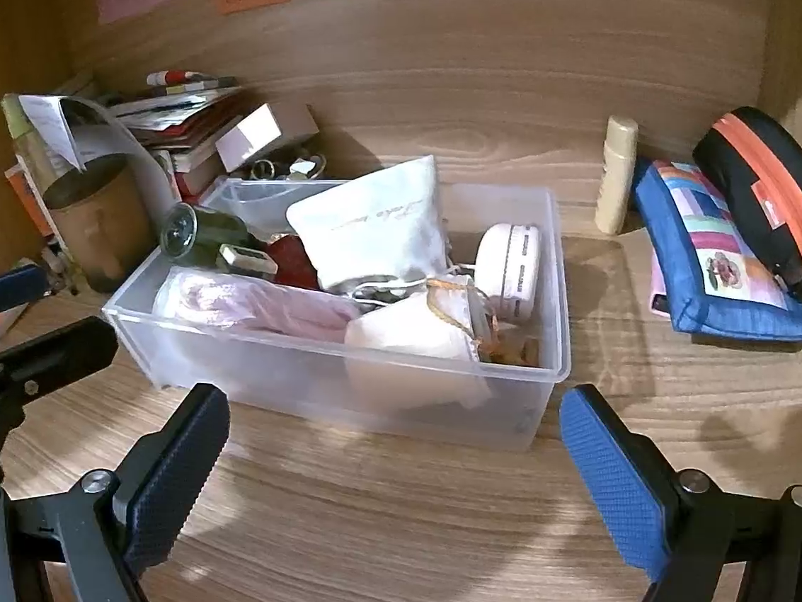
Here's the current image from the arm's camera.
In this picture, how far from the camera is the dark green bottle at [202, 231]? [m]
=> 0.256 m.
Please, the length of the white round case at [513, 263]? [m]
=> 0.059 m.
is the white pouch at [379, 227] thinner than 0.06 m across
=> No.
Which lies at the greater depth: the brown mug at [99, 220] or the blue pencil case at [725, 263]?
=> The brown mug.
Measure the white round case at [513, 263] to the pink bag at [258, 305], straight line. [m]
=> 0.142 m.
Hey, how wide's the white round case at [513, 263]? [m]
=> 0.037 m.
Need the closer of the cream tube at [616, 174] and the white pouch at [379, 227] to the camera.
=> The white pouch.
